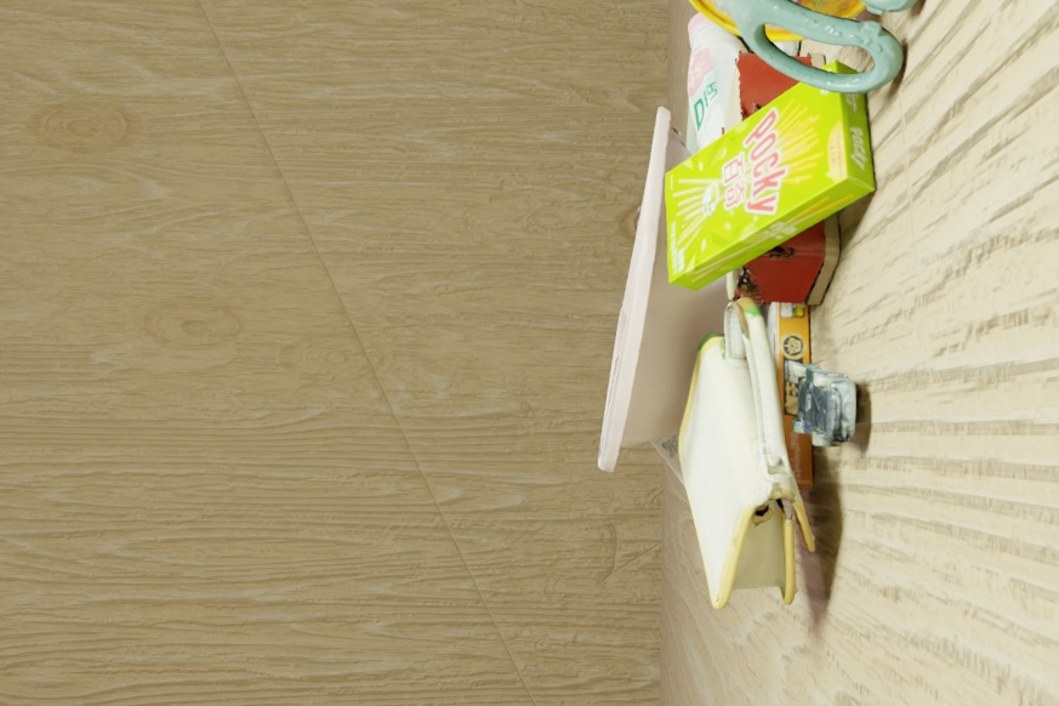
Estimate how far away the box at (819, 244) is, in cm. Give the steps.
Edge pixels: (760, 58), (762, 304)
Physical size ~ 17.1 cm
Size in the image = sqrt((762 - 760)**2 + (304 - 58)**2) = 246 px
Focal length ~ 1110 px
Distance from the camera = focal length * physical size / size in the image = 1110 * 17.1 / 246 = 77.2 cm
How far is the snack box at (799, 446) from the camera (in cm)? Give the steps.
Edge pixels: (794, 304), (799, 488)
Physical size ~ 13.8 cm
Size in the image = sqrt((799 - 794)**2 + (488 - 304)**2) = 184 px
Distance from the camera = focal length * physical size / size in the image = 1110 * 13.8 / 184 = 83.2 cm
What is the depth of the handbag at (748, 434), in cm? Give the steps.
Edge pixels: (727, 306), (791, 602)
Physical size ~ 20.0 cm
Size in the image = sqrt((791 - 727)**2 + (602 - 306)**2) = 303 px
Distance from the camera = focal length * physical size / size in the image = 1110 * 20.0 / 303 = 73.3 cm
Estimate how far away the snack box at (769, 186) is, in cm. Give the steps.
Edge pixels: (667, 235), (867, 119)
Physical size ~ 14.2 cm
Size in the image = sqrt((867 - 667)**2 + (235 - 119)**2) = 231 px
Distance from the camera = focal length * physical size / size in the image = 1110 * 14.2 / 231 = 68.2 cm
